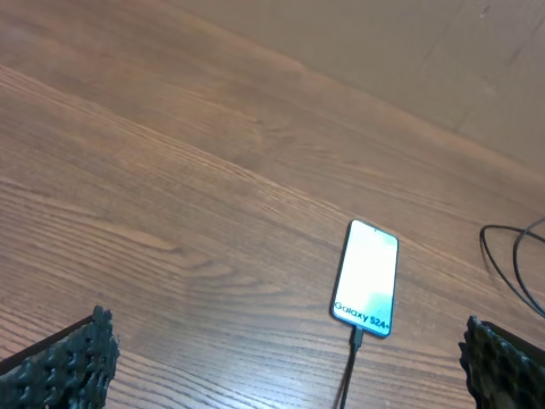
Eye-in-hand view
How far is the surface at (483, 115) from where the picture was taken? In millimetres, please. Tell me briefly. Relative to the camera, the surface at (483, 115) sits at a depth of 767 mm.
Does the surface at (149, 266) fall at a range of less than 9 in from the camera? No.
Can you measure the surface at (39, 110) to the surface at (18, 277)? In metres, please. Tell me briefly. The surface at (39, 110) and the surface at (18, 277) are 0.244 m apart.
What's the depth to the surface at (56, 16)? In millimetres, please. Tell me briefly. The distance from the camera to the surface at (56, 16) is 639 mm.
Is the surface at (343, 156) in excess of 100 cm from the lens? No.
